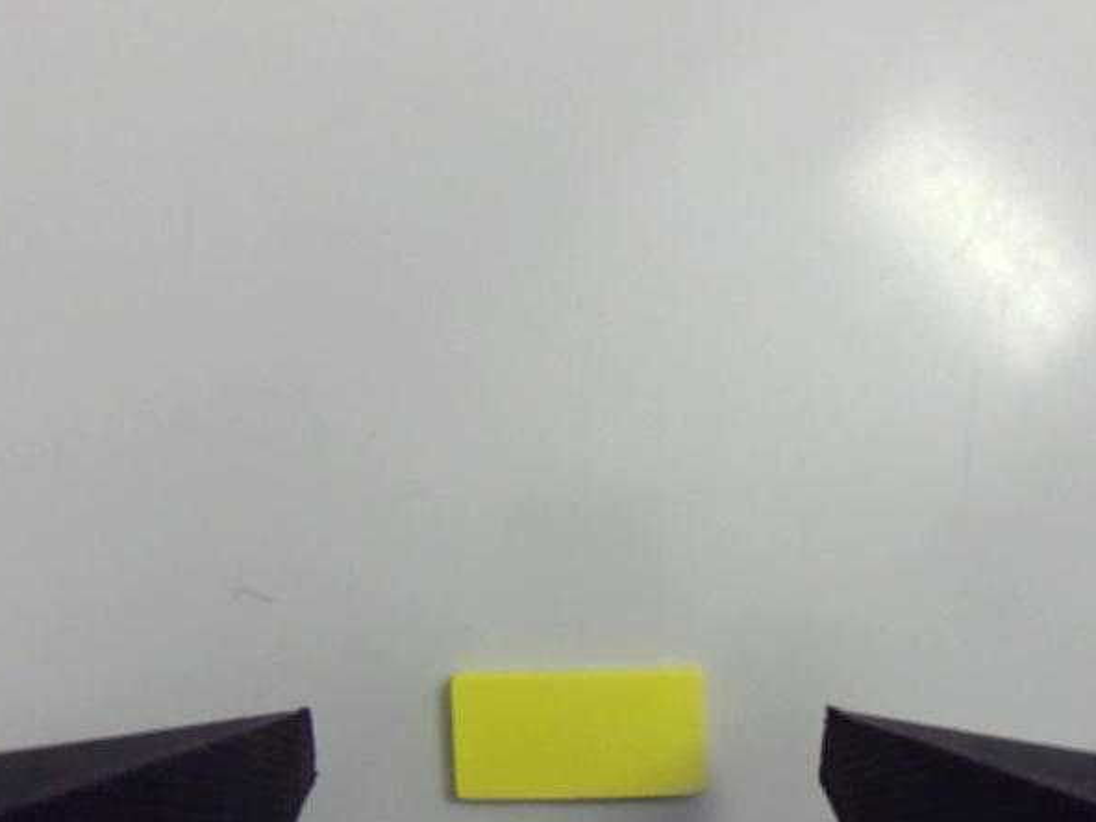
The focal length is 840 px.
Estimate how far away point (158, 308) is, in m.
0.145
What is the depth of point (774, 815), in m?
0.137
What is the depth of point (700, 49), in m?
0.142
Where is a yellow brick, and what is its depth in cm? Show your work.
Position in the image: (578, 734)
Edges: (447, 737), (706, 732)
Apparent size = √((706 − 447)² + (737 − 732)²) = 259 px
Actual size ≈ 4.3 cm
Depth = focal length × actual size ÷ apparent size = 840 × 4.3 ÷ 259 = 13.9 cm
